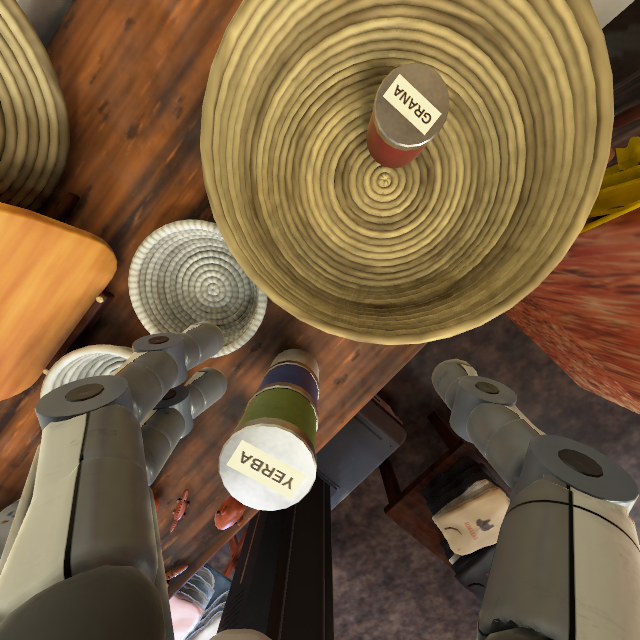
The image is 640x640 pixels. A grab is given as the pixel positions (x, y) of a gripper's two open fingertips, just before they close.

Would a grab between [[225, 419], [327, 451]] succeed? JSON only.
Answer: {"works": true}

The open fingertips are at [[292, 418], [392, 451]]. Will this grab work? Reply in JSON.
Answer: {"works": false, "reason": "finger_hits_object"}

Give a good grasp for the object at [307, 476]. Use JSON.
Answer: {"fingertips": [[219, 426], [329, 456]]}

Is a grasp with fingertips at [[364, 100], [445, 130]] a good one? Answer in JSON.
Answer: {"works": true}

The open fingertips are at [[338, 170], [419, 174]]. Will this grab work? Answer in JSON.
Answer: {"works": false, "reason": "slips"}

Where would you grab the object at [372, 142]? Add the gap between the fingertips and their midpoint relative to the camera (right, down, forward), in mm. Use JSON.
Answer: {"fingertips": [[363, 100], [440, 146]], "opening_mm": 88, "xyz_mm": [82, -196, 272]}

